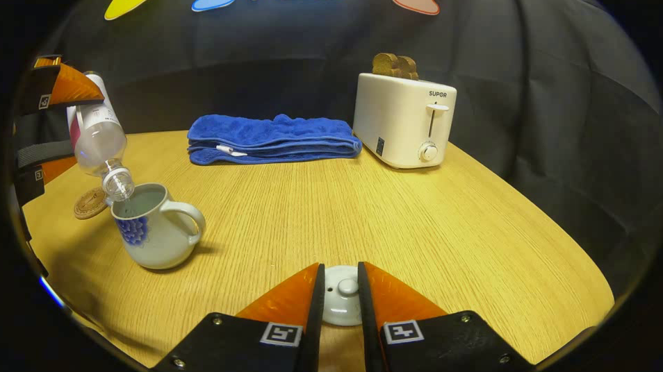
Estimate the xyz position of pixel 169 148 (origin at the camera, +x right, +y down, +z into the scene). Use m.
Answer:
(-0.368, -0.087, 0.403)

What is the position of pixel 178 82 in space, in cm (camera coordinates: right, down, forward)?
(-39.8, -29.2, 41.3)

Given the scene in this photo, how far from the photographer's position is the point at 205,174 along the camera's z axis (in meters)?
0.32

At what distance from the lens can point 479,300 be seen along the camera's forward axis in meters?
0.14

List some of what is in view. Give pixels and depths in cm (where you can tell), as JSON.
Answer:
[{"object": "white toaster", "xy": [404, 120], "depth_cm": 31.7}, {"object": "wooden table", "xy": [413, 234], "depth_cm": 23.0}, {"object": "round coaster", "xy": [89, 203]}, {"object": "water bottle", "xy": [96, 137]}, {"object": "white teapot lid", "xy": [342, 305], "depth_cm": 12.8}, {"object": "folded blue towel", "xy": [270, 139], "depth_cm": 38.7}]

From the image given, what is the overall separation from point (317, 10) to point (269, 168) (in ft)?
1.43

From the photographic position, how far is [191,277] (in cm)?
15.6

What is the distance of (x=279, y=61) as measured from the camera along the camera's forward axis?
0.44 meters

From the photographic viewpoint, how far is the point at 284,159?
0.39 metres

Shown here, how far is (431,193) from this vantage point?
1.014ft

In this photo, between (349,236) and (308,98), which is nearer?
(349,236)

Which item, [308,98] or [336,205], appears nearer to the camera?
[336,205]

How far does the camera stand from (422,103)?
0.29 metres

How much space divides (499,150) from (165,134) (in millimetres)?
974

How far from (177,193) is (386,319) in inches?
12.34

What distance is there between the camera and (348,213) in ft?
0.86

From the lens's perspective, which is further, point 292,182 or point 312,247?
point 292,182

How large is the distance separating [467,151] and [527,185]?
0.23m
